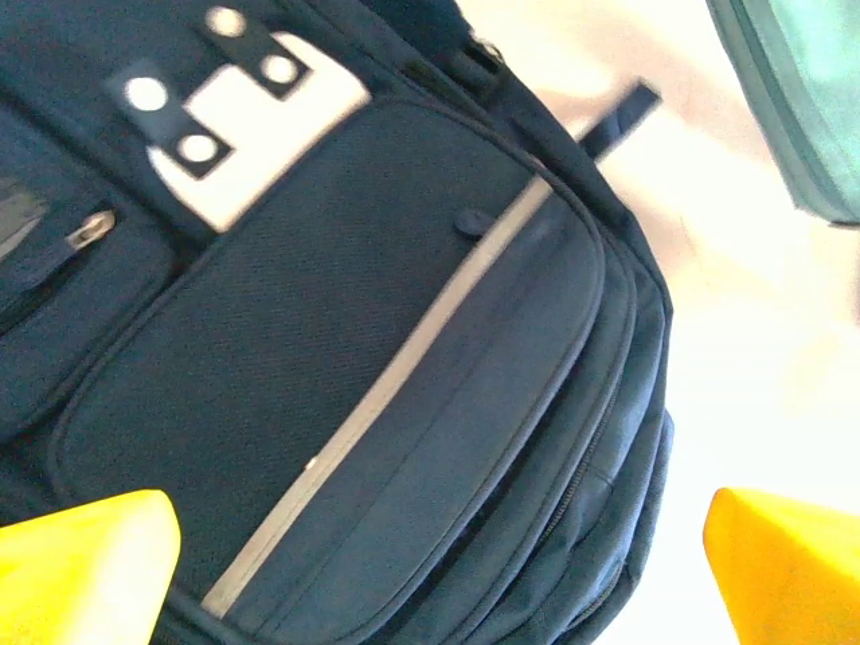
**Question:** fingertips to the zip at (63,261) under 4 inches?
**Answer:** No

